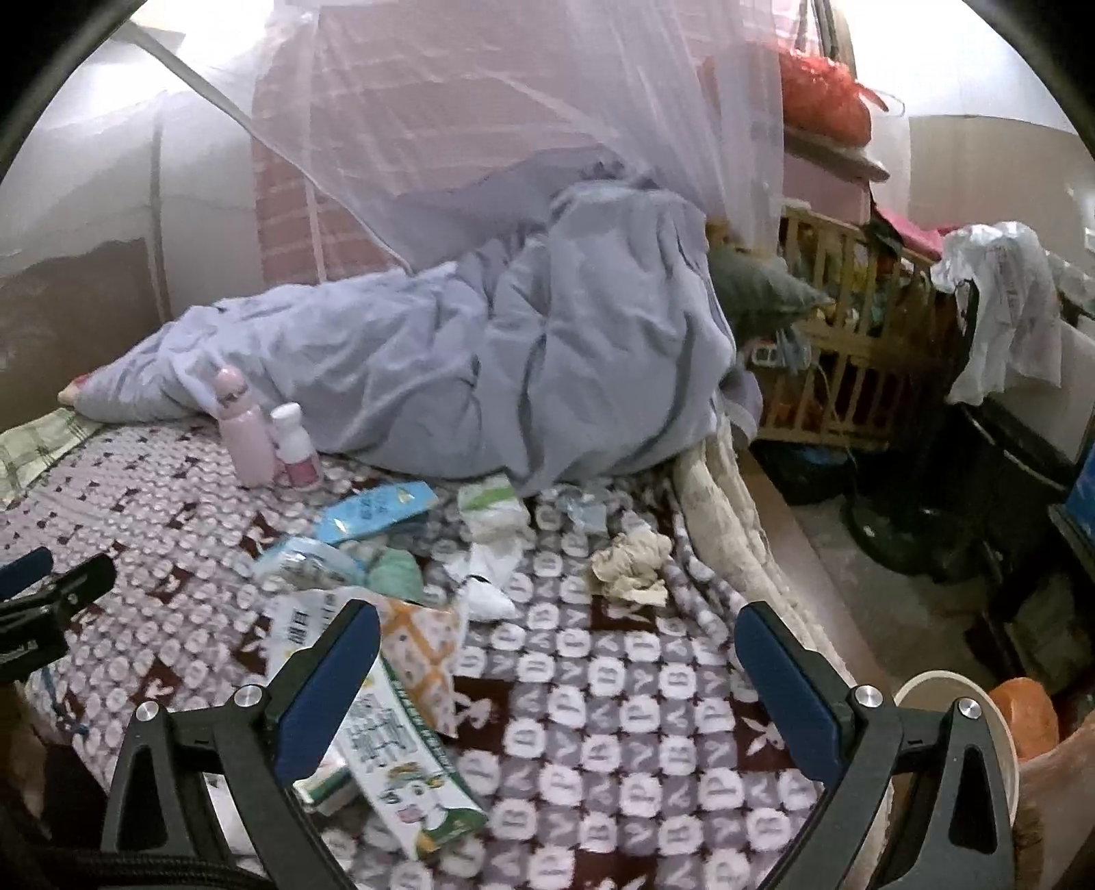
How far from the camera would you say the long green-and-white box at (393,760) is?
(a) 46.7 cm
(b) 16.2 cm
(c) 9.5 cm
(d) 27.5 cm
b
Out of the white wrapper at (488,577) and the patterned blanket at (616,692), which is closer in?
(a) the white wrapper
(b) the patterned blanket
b
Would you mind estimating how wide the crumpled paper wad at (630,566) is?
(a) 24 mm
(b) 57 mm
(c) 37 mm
b
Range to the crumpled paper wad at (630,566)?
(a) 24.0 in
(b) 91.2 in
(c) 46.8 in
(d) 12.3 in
d
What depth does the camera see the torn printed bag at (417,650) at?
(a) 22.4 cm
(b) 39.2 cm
a
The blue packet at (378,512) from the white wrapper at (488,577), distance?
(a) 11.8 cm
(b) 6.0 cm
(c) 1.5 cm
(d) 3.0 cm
a
